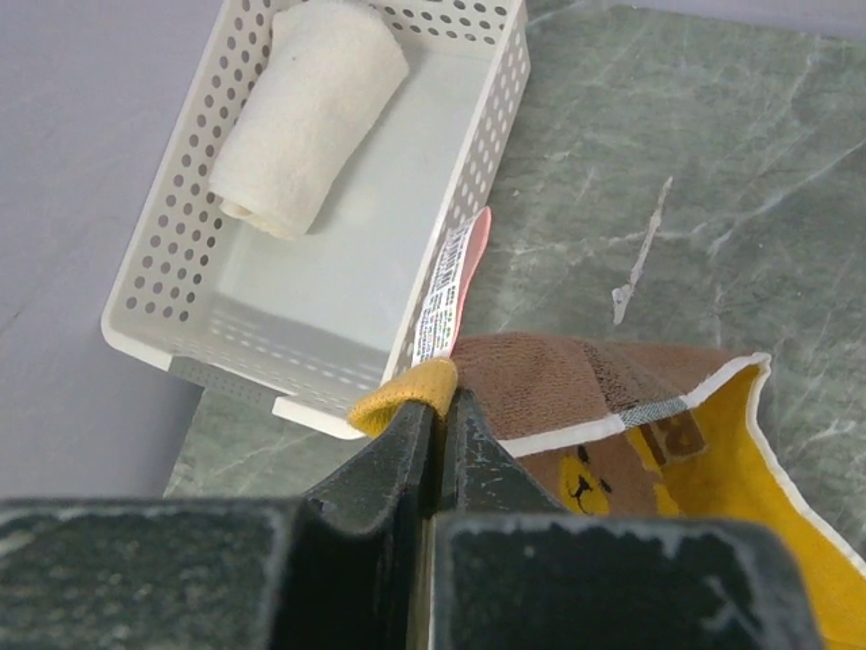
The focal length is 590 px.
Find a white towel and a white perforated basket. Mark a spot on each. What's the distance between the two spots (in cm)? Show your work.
White towel: at (333, 75), depth ≈ 39.1 cm
White perforated basket: at (278, 318), depth ≈ 44.3 cm
Offset in the image plane ≈ 17.2 cm
Depth offset = 44.3 − 39.1 = 5.2 cm
Distance = √(offset in the image plane² + depth offset²) = √(17.2² + 5.2²) = 18.0 cm
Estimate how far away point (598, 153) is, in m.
0.40
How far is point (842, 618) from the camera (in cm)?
30.5
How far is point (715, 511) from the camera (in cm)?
33.8
